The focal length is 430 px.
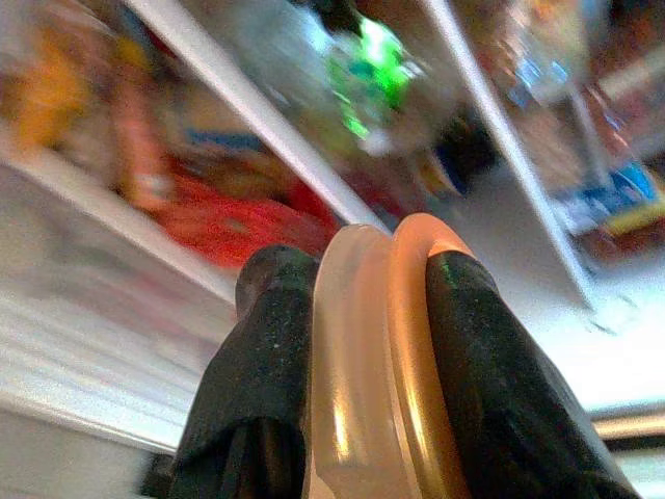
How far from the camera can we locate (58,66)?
0.335 metres

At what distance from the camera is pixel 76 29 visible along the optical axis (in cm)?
33.1

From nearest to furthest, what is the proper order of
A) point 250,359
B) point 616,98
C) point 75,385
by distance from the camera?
point 250,359
point 616,98
point 75,385

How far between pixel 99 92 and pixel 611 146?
429 millimetres

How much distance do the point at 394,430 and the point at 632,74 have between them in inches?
13.71

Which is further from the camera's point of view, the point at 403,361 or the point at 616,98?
the point at 616,98

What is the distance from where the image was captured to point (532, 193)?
33.1cm

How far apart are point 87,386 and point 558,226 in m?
0.644

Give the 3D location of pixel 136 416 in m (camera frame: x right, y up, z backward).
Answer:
(-0.310, -0.259, -0.644)

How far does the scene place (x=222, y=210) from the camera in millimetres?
448

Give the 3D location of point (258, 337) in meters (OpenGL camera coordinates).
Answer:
(-0.012, -0.013, -0.064)

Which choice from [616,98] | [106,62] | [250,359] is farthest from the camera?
[106,62]

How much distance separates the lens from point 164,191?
1.395ft

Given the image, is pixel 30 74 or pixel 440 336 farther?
pixel 30 74

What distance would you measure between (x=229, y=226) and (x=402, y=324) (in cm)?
40.0

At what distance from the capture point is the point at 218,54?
281 mm

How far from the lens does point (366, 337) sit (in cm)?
7.2

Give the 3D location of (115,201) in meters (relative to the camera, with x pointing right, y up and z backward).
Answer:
(-0.221, 0.048, -0.416)

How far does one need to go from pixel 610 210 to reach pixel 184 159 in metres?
0.414

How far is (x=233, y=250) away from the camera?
452 mm

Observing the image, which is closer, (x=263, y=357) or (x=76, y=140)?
(x=263, y=357)

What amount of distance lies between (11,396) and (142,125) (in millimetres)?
404

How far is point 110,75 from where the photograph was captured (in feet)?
1.201
